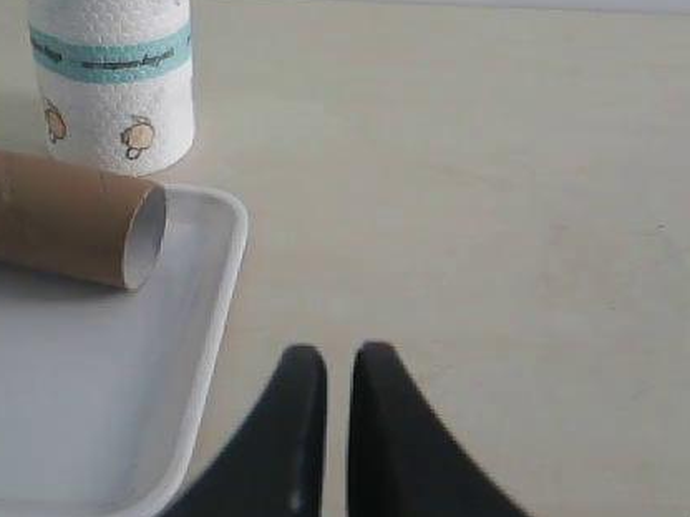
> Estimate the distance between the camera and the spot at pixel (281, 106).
51.7 centimeters
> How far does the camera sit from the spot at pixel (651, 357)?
36.1 centimeters
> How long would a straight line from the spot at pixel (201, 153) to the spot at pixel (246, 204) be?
5.7 centimeters
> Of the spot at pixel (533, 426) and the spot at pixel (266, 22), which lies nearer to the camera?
the spot at pixel (533, 426)
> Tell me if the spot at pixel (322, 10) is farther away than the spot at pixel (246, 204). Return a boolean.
true
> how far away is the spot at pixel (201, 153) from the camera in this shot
47.2 centimeters
